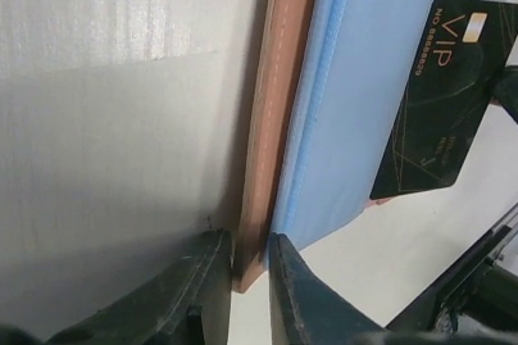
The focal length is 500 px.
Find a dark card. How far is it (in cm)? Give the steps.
Position in the image: (468, 36)
Opposite edges: (418, 190), (482, 0)
Size in the image = sqrt((482 - 418)**2 + (190 - 0)**2) = 200 px
Actual size ~ 8.1 cm
Depth = focal length * actual size / size in the image = 500 * 8.1 / 200 = 20.2 cm
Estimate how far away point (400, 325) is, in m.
0.383
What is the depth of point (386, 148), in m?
0.188
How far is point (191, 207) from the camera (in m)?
0.133
